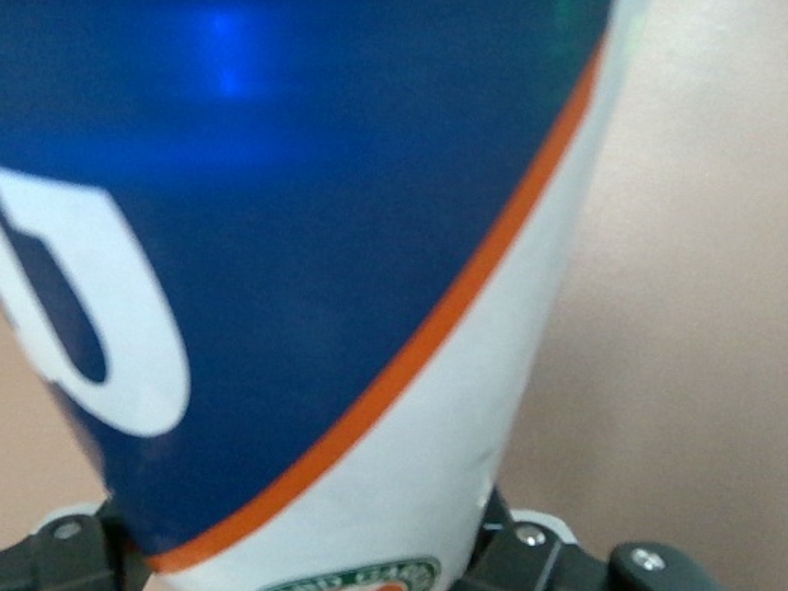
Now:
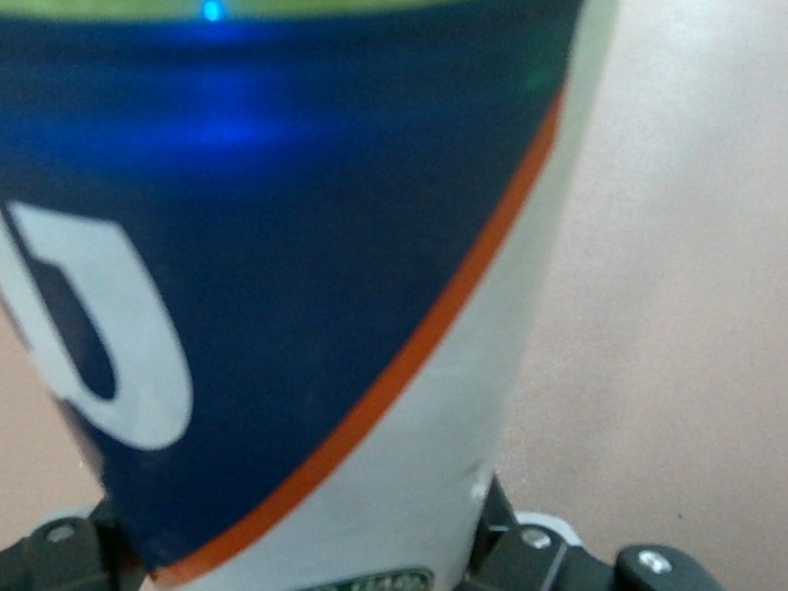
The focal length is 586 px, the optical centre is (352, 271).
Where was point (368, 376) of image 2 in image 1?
moved
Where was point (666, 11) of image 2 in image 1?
[657, 50]
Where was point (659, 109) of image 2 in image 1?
[644, 163]
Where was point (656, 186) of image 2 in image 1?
[637, 248]
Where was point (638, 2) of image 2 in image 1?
[629, 40]
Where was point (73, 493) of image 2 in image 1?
hidden
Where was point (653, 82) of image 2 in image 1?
[640, 132]
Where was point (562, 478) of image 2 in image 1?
hidden
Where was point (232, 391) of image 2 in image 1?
moved
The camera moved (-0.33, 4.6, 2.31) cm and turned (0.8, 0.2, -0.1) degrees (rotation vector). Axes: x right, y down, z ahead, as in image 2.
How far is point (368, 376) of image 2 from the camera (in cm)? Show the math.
Match in image 1: it moved, so can't triangulate
Depth by eye: about 6.7 cm
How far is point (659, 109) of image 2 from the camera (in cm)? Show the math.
Match in image 1: (644, 163)
Lens distortion: small
Corrected for the turn = (644, 163) rotated by (-0.8, -0.2, 0.1) degrees = (641, 172)
Parallax in y = 172 - 109 = 63 px
Pixels from centre = 172 - 271 = -99 px
Depth = (focal length * move down - pixels from centre * move ahead) / parallax = (586 * 4.6 - (-99) * 2.31) / 63 = (2695.6 - (-228.69)) / 63 = 2924.29 / 63 = 46.4 cm
